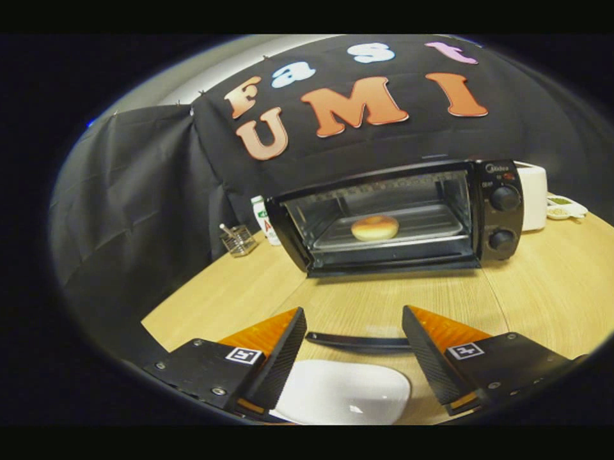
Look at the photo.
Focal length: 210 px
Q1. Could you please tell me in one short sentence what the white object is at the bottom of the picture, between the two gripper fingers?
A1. It is a white plate.

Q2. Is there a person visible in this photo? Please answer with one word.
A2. No

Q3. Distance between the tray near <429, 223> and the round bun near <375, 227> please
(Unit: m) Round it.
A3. 0.09 metres

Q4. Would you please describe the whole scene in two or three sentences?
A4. A gripper with two black and orange fingers faces a light wooden table holding a black toaster oven with a round bun inside. A white plate lies near the gripper, and a few other items stand beside the oven. Behind the table, a black cloth backdrop displays colourful letters reading "Fast UMI".

